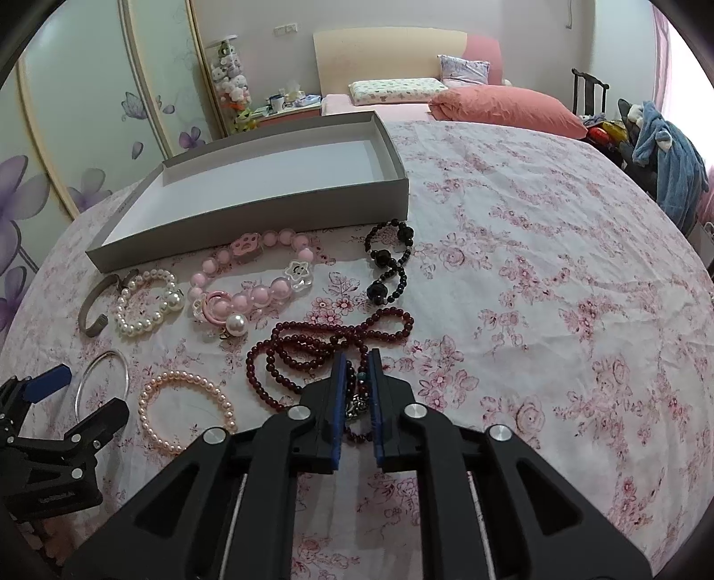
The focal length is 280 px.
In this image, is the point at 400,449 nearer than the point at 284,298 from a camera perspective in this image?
Yes

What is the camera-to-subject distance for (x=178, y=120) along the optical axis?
123.4 centimetres

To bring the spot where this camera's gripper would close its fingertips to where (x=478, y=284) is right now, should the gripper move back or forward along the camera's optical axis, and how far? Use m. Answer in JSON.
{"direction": "forward", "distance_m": 0.024}

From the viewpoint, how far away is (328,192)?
171mm

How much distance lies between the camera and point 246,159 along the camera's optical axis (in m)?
0.32

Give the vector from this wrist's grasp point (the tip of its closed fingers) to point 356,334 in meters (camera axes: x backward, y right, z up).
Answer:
(-0.011, -0.001, 0.014)

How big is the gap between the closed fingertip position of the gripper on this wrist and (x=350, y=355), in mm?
8

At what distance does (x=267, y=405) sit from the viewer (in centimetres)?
12.0

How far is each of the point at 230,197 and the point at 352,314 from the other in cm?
19.6

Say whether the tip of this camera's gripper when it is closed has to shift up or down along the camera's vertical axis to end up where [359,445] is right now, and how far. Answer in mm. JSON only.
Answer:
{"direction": "down", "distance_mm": 30}

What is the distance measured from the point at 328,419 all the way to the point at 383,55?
2289mm

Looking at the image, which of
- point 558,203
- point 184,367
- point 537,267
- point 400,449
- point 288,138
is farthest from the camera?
point 288,138

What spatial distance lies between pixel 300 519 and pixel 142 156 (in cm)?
163.6

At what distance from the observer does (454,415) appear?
0.353 ft

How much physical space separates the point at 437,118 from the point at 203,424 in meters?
1.55

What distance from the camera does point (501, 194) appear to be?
214mm

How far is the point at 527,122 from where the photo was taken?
850 millimetres

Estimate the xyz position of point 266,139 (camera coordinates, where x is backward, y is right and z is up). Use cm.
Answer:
(-31.6, -12.2, 20.2)

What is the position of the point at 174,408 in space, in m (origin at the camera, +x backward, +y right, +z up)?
(-0.118, -0.101, -0.066)

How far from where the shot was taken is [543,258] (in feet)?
0.53

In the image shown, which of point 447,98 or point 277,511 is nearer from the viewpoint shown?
point 277,511

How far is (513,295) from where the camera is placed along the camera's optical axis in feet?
0.48

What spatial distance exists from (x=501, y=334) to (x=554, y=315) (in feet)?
0.13

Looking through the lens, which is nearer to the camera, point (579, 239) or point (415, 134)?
point (579, 239)

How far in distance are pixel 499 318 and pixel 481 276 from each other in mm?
32

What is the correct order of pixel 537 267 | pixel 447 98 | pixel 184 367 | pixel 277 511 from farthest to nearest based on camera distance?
pixel 447 98
pixel 537 267
pixel 184 367
pixel 277 511

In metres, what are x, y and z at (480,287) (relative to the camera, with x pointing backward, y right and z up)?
(-0.152, 0.073, 0.002)
